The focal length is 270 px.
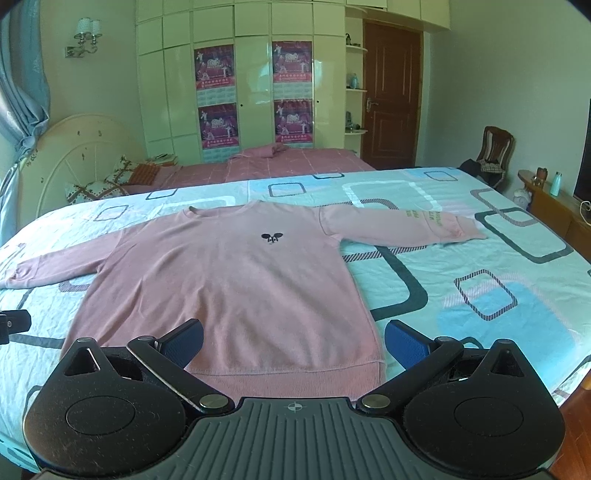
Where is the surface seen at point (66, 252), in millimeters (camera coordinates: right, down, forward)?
(-595, -7, 535)

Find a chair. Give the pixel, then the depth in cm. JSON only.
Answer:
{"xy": [495, 151], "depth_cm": 191.6}

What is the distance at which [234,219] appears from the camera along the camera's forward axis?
0.634 m

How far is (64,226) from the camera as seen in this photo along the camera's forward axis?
649 millimetres

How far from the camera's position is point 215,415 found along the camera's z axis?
0.174ft

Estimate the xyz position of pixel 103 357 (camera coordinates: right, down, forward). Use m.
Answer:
(-0.058, 0.031, 0.065)

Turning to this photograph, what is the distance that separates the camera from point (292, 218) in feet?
2.079

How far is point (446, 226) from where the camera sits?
584 millimetres

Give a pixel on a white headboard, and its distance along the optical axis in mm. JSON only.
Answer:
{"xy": [74, 147], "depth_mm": 1177}

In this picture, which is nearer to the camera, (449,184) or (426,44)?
(449,184)

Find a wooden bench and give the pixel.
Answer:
(554, 199)

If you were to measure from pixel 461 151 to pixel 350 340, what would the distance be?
10.109 ft

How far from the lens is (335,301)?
399mm

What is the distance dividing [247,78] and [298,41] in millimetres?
626

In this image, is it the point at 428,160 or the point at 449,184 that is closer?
the point at 449,184

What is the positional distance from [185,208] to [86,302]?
0.371 meters

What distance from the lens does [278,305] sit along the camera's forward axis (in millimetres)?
400

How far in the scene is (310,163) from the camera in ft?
5.993

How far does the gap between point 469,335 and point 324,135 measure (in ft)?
8.819

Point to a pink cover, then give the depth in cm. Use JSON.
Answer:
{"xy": [287, 163], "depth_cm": 185.0}
